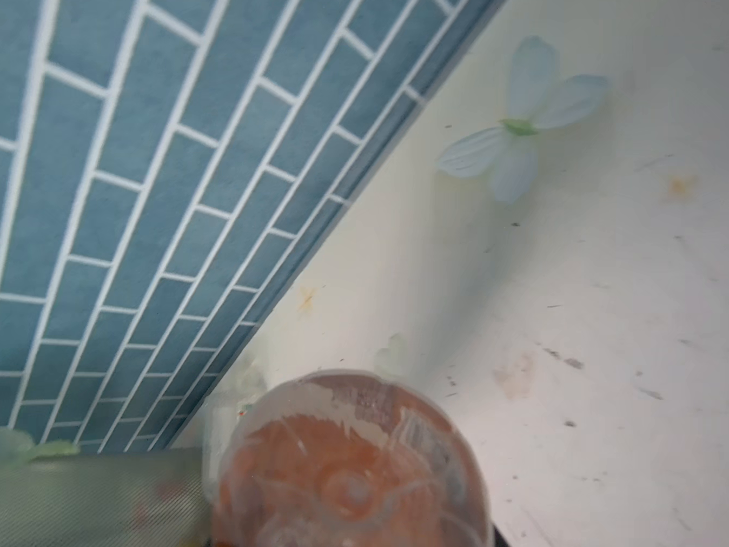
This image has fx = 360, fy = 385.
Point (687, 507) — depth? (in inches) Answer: 7.0
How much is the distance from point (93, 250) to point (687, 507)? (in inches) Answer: 17.9
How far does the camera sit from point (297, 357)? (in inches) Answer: 15.8
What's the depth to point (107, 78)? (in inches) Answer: 9.9
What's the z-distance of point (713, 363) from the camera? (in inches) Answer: 7.1
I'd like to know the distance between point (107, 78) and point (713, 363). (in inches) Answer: 15.3
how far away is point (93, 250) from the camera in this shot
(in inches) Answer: 13.1
